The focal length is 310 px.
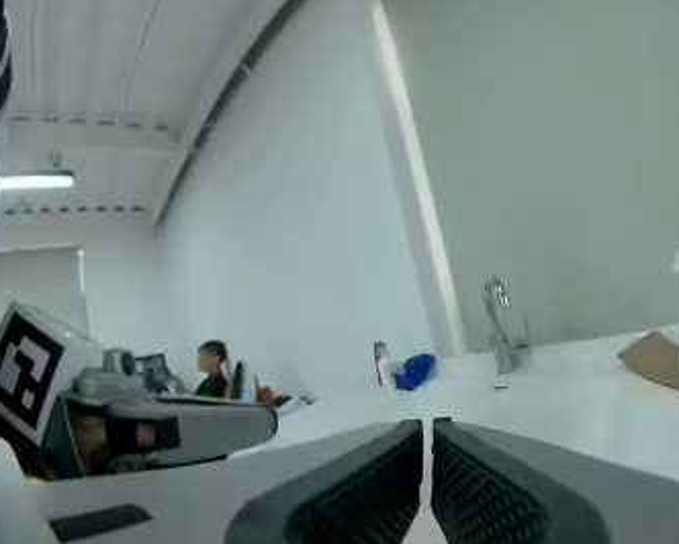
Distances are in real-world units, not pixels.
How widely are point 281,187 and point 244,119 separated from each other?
2.464 ft

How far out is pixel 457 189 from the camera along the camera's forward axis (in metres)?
1.013

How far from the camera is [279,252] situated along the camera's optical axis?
1.657 metres

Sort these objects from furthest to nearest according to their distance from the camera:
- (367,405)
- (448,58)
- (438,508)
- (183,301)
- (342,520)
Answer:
(183,301), (448,58), (367,405), (438,508), (342,520)

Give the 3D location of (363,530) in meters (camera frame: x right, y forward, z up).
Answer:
(0.002, 0.076, -0.076)

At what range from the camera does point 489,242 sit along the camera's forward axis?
93.3cm

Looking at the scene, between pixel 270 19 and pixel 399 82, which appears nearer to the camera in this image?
pixel 399 82

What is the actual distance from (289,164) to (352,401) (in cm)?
116.5

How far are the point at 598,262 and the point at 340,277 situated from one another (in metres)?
0.950

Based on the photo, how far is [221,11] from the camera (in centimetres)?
159.8

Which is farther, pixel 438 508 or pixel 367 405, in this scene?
pixel 367 405

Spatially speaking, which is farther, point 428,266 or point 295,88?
point 295,88

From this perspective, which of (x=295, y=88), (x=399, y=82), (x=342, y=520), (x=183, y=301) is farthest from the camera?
(x=183, y=301)

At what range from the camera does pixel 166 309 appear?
3933mm

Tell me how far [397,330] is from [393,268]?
219 mm

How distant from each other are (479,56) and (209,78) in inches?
79.17

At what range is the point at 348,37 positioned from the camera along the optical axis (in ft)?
3.875

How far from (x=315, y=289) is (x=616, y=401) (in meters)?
1.209

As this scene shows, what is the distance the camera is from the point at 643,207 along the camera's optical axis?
1.831 ft

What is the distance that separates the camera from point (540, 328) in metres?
0.816

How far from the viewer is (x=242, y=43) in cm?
175.2

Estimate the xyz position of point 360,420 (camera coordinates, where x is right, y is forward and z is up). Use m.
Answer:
(0.040, 0.726, -0.367)

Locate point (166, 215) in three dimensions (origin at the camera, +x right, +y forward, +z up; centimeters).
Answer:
(-214.7, 373.6, 66.6)
